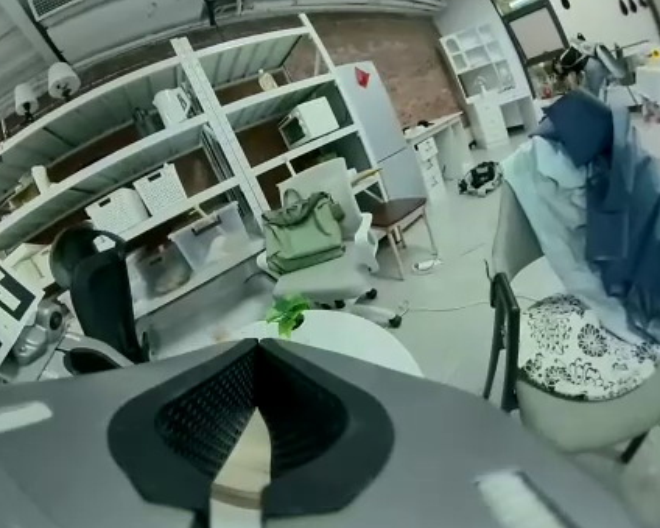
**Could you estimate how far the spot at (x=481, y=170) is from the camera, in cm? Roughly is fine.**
About 227 cm

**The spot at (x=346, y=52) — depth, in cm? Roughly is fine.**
About 214 cm

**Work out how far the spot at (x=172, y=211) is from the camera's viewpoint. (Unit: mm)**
About 1039 mm

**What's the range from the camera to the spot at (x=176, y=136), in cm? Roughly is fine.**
About 102 cm

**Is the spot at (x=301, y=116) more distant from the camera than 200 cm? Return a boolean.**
False

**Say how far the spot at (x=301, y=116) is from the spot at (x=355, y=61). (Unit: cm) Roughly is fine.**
About 168 cm

